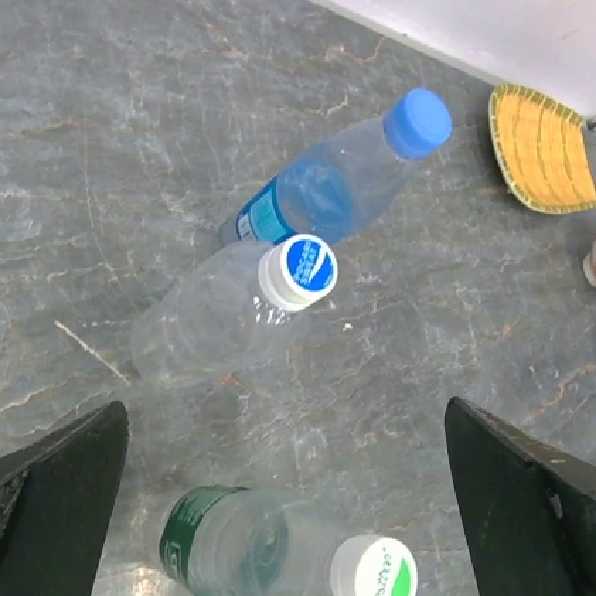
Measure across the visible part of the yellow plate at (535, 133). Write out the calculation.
True size ≈ 16.7 cm
Edge pixels: (529, 88), (555, 213)
Size in the image = √((555 - 529)² + (213 - 88)²) = 128 px
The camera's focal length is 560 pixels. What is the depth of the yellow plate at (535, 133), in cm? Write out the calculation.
Distance from the camera = focal length × true size / size in the image = 560 × 16.7 / 128 = 73.1 cm
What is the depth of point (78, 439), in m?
0.115
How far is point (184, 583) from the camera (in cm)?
31.9
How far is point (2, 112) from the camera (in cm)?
39.4
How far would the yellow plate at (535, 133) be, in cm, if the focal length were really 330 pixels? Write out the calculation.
Distance from the camera = focal length × true size / size in the image = 330 × 16.7 / 128 = 43.1 cm
